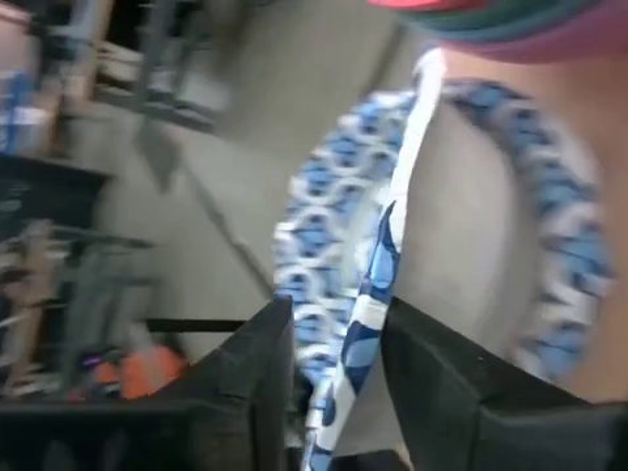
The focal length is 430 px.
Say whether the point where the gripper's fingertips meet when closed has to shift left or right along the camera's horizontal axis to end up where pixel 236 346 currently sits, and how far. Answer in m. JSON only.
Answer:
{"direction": "left", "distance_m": 0.020}

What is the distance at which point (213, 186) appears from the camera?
2.621 metres

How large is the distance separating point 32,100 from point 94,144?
3.154 feet

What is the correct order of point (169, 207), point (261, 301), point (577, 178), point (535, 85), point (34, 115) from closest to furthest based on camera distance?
point (577, 178) → point (535, 85) → point (261, 301) → point (169, 207) → point (34, 115)

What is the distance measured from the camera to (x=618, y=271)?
19.3 centimetres

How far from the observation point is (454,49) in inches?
7.02

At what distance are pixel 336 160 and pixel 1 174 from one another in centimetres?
441.7

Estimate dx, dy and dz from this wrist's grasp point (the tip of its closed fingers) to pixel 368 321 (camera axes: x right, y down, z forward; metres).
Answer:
(0.006, -0.002, -0.018)

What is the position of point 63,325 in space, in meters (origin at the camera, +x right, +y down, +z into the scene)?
(-1.865, 0.667, 3.061)

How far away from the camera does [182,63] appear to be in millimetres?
2784

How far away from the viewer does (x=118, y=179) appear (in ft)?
14.219

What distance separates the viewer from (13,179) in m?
3.681

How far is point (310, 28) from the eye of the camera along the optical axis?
2.036m

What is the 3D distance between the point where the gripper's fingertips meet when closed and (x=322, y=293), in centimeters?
16.7

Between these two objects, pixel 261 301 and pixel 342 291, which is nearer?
pixel 342 291

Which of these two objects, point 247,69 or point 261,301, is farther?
point 247,69

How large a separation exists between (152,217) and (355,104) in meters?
2.284

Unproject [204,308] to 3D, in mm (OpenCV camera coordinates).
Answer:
(-649, 430, 2488)

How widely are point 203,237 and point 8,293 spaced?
4.502 ft

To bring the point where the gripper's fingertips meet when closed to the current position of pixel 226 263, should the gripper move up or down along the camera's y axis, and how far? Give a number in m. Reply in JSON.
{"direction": "down", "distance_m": 0.136}

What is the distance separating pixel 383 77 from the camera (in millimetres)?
1597

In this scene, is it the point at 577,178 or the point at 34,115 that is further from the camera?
the point at 34,115

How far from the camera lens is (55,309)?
3.022 metres

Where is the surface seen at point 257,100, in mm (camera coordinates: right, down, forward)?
(-316, -748, 2340)

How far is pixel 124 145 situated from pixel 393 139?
15.264 ft

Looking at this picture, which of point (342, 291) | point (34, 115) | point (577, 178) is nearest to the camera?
point (577, 178)

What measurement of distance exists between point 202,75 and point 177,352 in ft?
6.364
